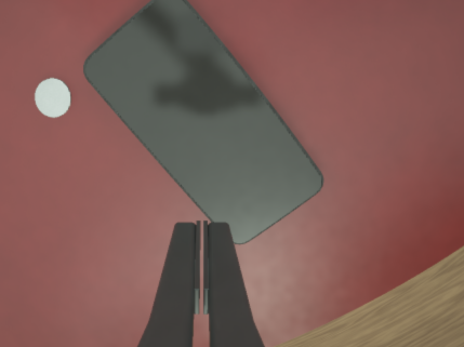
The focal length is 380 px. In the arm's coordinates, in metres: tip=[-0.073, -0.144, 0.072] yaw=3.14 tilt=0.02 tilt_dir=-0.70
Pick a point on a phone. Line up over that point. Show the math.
Phone: pixel (202, 117)
Spot straight below the gripper: (204, 145)
Offset right in the picture ≈ -0.001 m
Offset up in the picture ≈ 0.016 m
Picture right, in the arm's axes = (cos(yaw), sin(yaw)) = (cos(3.14), sin(3.14)) = (-1.000, 0.002)
Picture up, in the arm's axes = (-sin(yaw), cos(yaw)) = (-0.002, -1.000)
Move = offset right * picture right + offset up * picture up = -0.001 * (-1.000, 0.002) + 0.016 * (-0.002, -1.000) = (0.001, -0.016) m
Goal = tip + move = (-0.073, -0.144) + (0.001, -0.016) = (-0.072, -0.160) m
Length of the move = sqrt(0.001^2 + (-0.016)^2) = 0.016 m
Lined up before the move (within 0.02 m)? 0.016 < 0.02, so yes
